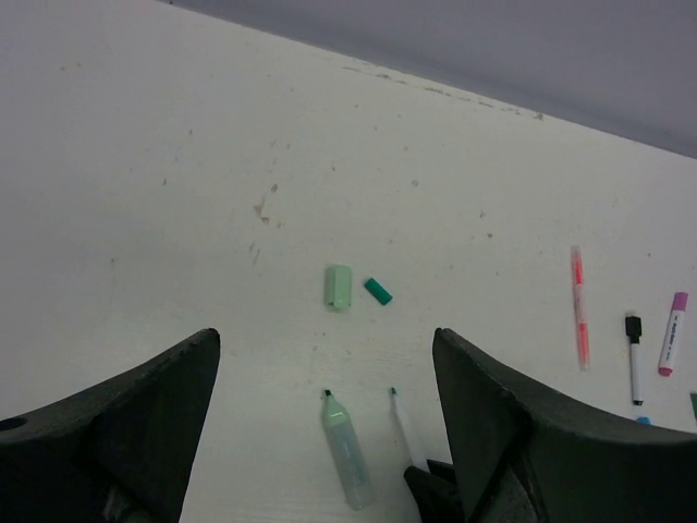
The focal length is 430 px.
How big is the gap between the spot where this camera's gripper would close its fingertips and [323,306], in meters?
0.272

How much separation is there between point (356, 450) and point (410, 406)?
0.068m

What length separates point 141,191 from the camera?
40.4 centimetres

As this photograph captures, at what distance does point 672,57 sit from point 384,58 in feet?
1.159

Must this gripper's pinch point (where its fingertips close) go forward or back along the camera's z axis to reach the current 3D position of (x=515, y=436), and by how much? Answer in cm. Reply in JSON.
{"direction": "back", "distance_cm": 6.7}

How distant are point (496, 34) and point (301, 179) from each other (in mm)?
297

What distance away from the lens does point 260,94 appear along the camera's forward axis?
18.73 inches

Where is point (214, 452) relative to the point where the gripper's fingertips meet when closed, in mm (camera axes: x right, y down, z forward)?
(-110, 133, 205)

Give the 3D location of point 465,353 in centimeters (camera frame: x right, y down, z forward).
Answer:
(3.0, 2.4, 11.5)

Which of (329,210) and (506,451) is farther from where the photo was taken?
(329,210)

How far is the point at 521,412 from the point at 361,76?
0.516 metres

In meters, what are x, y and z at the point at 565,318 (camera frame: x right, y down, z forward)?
(0.247, 0.063, 0.496)

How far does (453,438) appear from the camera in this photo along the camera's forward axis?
12.4 cm

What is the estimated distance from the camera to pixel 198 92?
455 mm

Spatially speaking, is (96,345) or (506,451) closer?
(506,451)

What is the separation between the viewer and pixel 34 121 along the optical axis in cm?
39.7

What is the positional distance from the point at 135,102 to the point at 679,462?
19.73 inches

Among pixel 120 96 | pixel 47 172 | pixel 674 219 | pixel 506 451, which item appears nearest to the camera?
pixel 506 451

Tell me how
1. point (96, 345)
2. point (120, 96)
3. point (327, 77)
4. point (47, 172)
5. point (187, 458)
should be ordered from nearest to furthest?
1. point (187, 458)
2. point (96, 345)
3. point (47, 172)
4. point (120, 96)
5. point (327, 77)

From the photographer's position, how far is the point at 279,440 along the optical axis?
370 millimetres

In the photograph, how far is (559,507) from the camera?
6.6 centimetres

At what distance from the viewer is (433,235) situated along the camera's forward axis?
481 mm

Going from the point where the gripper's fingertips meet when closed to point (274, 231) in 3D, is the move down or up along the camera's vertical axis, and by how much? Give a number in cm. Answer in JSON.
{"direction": "up", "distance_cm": 5.8}

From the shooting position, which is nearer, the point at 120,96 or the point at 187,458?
the point at 187,458

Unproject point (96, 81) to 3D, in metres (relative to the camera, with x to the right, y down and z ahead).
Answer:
(-0.263, -0.186, 0.427)

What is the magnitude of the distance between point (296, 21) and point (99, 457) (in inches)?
21.69

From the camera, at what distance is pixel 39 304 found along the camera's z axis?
35.2 centimetres
